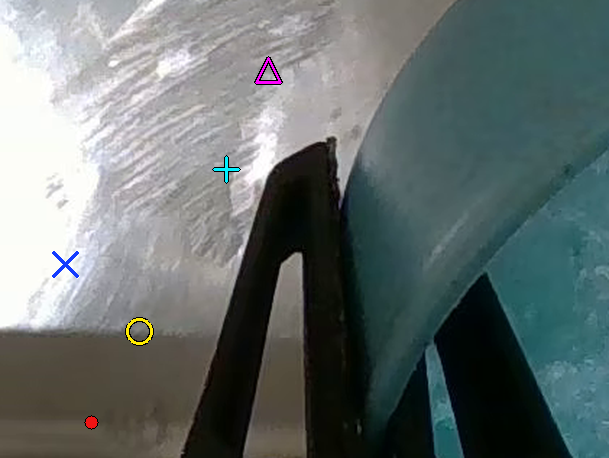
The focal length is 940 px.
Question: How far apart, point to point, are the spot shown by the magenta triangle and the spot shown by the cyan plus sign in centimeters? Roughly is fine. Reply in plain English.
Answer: Straight-line distance, the spot shown by the magenta triangle to the spot shown by the cyan plus sign: 4cm.

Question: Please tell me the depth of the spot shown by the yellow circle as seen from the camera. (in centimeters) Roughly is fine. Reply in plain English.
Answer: Along the camera's viewing axis, the spot shown by the yellow circle is 35cm out.

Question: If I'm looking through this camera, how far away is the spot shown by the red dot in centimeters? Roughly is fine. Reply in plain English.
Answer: The spot shown by the red dot appears at a camera distance of 36cm.

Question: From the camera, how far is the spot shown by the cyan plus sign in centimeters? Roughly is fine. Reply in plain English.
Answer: The range from the camera to the spot shown by the cyan plus sign is 34cm.

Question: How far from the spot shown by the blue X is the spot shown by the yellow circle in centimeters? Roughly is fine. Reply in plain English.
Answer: The real-world distance between the spot shown by the yellow circle and the spot shown by the blue X is approximately 4cm.

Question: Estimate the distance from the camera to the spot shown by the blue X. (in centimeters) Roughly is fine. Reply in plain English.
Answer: Seen from the camera, the spot shown by the blue X lies at a depth of 34cm.

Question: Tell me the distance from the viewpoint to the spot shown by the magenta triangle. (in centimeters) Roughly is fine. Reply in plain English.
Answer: The camera depth at the spot shown by the magenta triangle is 33cm.

